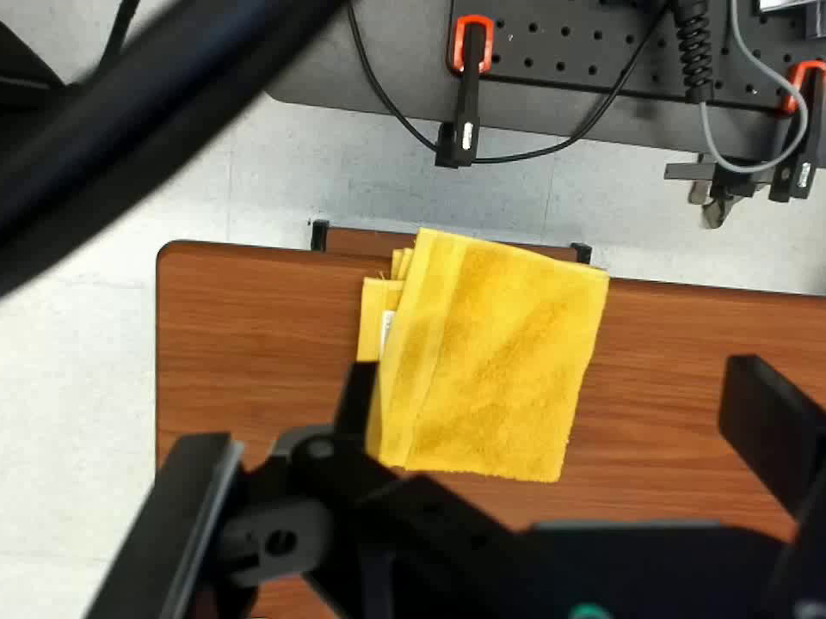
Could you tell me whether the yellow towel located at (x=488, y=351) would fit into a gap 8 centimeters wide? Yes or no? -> No.
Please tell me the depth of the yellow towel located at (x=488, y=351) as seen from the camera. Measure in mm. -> About 466 millimeters.
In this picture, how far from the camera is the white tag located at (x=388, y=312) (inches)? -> It's roughly 18 inches from the lens.
